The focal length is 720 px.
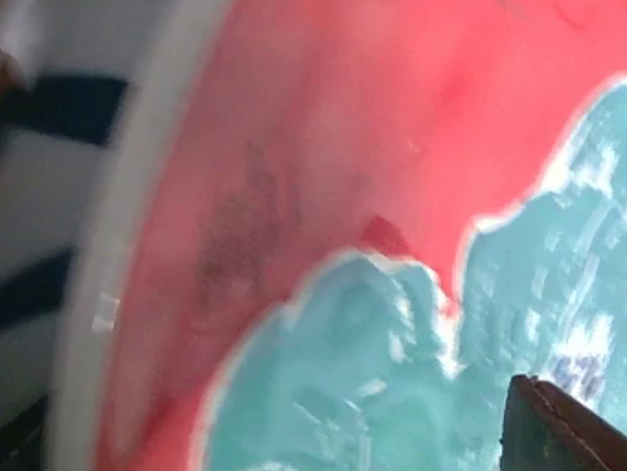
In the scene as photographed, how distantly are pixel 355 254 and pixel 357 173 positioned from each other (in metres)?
0.013

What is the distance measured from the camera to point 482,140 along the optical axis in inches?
4.74

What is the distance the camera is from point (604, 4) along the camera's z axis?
0.424 ft

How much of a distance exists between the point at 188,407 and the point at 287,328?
0.060ft

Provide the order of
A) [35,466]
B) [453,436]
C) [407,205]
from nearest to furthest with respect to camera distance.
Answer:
1. [35,466]
2. [407,205]
3. [453,436]

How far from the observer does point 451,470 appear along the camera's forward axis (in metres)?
0.151

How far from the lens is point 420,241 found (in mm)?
118

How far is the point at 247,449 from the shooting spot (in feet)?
0.336

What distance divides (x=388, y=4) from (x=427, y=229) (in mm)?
38

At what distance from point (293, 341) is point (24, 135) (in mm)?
47

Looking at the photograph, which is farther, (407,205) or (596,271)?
(596,271)

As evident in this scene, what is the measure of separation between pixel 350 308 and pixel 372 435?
28mm

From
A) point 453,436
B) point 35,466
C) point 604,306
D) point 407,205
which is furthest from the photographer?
point 604,306

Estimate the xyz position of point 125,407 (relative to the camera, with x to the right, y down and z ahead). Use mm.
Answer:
(-21, 19, 83)

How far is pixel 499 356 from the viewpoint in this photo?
0.484ft

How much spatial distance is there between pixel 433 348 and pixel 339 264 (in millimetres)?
34

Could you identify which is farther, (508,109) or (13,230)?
(508,109)

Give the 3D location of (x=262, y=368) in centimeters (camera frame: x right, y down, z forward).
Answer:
(-0.7, 1.8, 10.0)

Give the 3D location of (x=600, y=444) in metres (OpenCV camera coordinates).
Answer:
(0.029, 0.021, 0.075)

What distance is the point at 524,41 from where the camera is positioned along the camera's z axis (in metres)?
0.119

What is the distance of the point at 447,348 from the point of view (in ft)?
0.441

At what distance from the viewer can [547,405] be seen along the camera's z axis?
0.279 ft

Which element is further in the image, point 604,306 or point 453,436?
point 604,306
